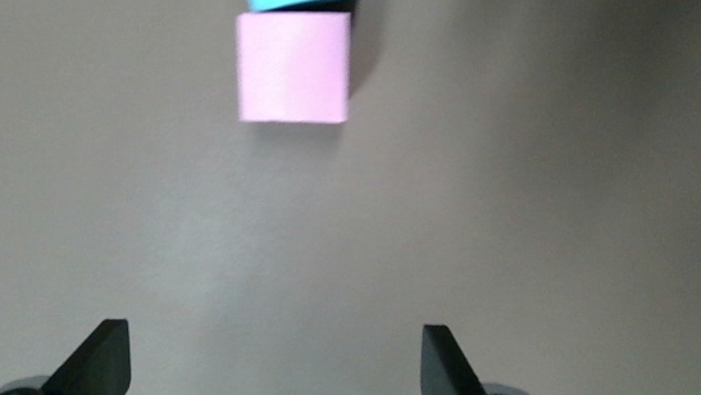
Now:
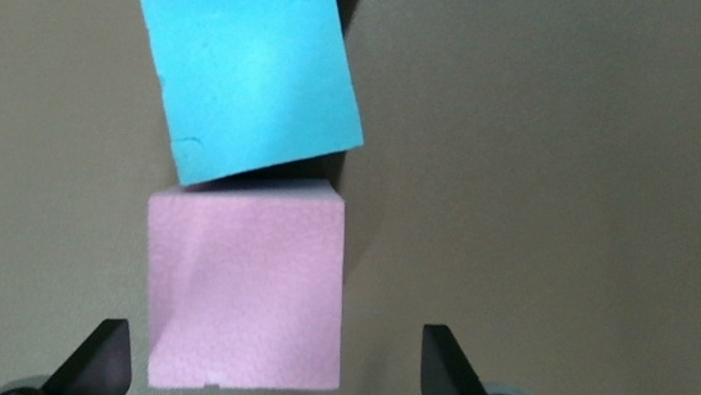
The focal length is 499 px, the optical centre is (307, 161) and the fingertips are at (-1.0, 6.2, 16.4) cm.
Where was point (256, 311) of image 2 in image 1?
[298, 77]
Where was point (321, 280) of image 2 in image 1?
[332, 60]
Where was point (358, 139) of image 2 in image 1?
out of view
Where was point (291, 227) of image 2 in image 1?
[315, 31]
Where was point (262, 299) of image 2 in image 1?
[302, 71]
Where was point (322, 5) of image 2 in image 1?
out of view
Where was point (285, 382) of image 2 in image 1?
[316, 116]
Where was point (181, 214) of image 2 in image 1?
[253, 24]
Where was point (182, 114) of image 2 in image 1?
out of view
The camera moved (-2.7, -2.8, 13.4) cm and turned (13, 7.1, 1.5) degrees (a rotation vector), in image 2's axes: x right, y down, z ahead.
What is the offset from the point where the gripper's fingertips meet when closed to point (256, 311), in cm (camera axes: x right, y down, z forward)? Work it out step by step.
Match in image 1: (298, 77)
Lens distortion: small
Without the rotation = (298, 77) rotated by (-13, -7.1, -1.5) degrees = (235, 192)
Disparity in y = 192 - 311 = -119 px
Pixels from centre = 192 - 161 = 31 px
Depth = (focal length * move down - pixels from centre * move ahead) / disparity = (499 * (-2.8) - 31 * 13.4) / (-119) = (-1397.2 - 415.4) / (-119) = -1812.6 / (-119) = 15.2 cm
Right of the camera = (x - centre x) * depth / focal length = (256 - 307) * 15.2 / 499 = -1.6 cm
Down from the camera = (y - centre y) * depth / focal length = (311 - 161) * 15.2 / 499 = 4.6 cm
From the fingertips = (right, down, depth) - fingertips = (-1.6, 4.6, 15.2) - (-1.0, 6.2, 16.4) = (-0.6, -1.6, -1.2) cm
Would closing now pinch that exact spot? maybe
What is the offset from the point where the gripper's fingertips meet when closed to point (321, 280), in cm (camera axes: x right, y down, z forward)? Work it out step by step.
Match in image 1: (332, 60)
Lens distortion: small
Without the rotation = (332, 60) rotated by (-13, -7.1, -1.5) degrees = (269, 175)
Disparity in y = 175 - 280 = -105 px
Pixels from centre = 175 - 161 = 14 px
Depth = (focal length * move down - pixels from centre * move ahead) / disparity = (499 * (-2.8) - 14 * 13.4) / (-105) = (-1397.2 - 187.6) / (-105) = -1584.8 / (-105) = 15.1 cm
Right of the camera = (x - centre x) * depth / focal length = (321 - 307) * 15.1 / 499 = 0.4 cm
Down from the camera = (y - centre y) * depth / focal length = (280 - 161) * 15.1 / 499 = 3.6 cm
From the fingertips = (right, down, depth) - fingertips = (0.4, 3.6, 15.1) - (-1.0, 6.2, 16.4) = (1.4, -2.6, -1.3) cm
Would closing now pinch that exact spot? no
